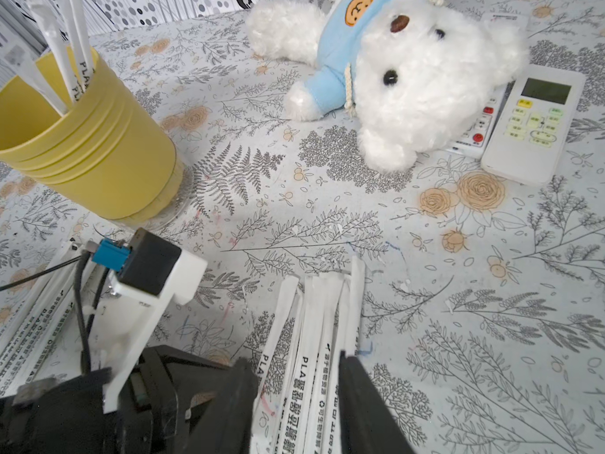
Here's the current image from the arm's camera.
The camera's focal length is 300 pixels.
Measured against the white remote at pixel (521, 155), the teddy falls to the left in the image.
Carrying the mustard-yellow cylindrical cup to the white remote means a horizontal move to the right in the frame.
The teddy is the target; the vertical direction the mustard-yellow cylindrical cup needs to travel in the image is up.
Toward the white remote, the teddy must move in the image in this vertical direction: down.
